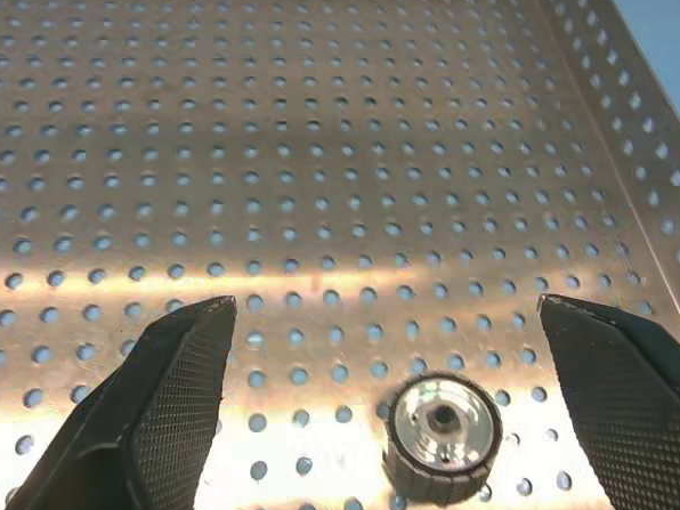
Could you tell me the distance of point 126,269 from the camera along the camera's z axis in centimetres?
20.9

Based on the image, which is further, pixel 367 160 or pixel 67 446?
pixel 367 160

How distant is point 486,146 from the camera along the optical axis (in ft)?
0.888

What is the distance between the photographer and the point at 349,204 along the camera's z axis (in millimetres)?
240

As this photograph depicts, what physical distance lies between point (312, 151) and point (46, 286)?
14.9 centimetres

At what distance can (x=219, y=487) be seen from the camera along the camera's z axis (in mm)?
174

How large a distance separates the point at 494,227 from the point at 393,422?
12.5 centimetres

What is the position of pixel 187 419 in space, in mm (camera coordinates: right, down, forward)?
(-25, 27, 72)

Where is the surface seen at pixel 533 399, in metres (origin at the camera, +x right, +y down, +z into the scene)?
(0.087, 0.065, 0.201)

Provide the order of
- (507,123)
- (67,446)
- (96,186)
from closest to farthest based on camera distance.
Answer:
(67,446) < (96,186) < (507,123)

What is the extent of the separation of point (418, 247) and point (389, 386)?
0.074 meters

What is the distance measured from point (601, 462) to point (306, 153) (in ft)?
0.687

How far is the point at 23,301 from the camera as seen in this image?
196 mm

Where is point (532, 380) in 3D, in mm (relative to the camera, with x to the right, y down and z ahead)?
(88, 57, 205)

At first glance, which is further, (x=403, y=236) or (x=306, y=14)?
(x=306, y=14)

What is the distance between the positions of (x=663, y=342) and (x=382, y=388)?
0.448 feet

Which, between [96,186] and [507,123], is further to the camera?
[507,123]

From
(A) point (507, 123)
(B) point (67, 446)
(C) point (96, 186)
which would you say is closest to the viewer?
(B) point (67, 446)

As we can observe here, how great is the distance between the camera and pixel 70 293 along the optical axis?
0.657 ft

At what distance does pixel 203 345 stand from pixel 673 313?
247 millimetres

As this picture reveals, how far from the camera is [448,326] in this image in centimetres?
21.4

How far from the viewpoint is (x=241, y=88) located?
27.1cm

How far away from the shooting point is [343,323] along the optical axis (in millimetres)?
210
